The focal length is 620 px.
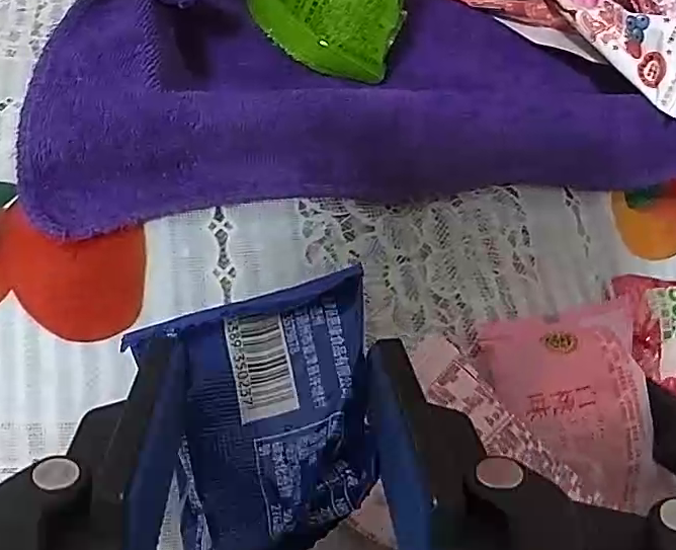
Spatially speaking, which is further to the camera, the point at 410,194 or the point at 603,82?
the point at 603,82

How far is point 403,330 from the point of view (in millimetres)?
178

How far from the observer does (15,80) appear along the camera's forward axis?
18.6 cm

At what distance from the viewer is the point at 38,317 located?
0.154m

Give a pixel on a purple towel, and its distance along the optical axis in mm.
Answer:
(437, 113), 174 mm

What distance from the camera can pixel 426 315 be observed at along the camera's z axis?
181 mm

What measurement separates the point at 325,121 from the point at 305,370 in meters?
0.075

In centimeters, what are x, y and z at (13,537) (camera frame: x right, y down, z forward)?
(-3.9, 3.4, 6.4)

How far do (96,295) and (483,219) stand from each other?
0.398ft

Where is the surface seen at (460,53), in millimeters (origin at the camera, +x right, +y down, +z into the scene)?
(51, -87, 234)

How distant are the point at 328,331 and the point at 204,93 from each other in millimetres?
75

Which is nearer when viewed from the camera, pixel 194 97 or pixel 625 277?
pixel 194 97

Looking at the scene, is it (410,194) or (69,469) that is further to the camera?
(410,194)

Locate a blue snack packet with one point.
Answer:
[275,438]

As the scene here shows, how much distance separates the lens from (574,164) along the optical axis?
20.1cm

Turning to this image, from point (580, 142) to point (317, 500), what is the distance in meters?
0.145

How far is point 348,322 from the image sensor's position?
12.4 centimetres

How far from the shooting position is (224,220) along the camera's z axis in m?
0.178

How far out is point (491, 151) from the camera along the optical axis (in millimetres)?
187
